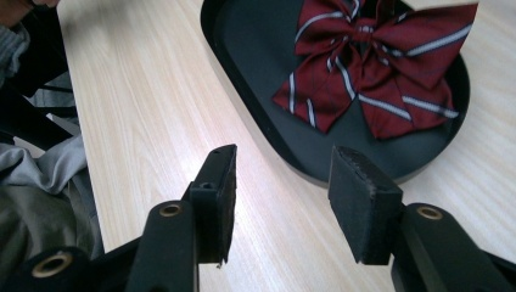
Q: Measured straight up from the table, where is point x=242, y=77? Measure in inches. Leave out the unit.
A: 0
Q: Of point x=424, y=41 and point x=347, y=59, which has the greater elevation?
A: point x=424, y=41
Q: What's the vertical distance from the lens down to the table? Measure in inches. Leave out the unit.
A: 8
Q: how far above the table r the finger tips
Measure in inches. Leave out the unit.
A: 4
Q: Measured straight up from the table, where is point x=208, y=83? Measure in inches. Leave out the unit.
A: 0
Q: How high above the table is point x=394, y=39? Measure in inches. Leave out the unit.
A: 2
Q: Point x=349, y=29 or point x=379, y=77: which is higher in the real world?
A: point x=349, y=29
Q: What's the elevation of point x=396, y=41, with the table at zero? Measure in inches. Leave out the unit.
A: 2
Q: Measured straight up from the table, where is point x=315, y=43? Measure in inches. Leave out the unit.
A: 1
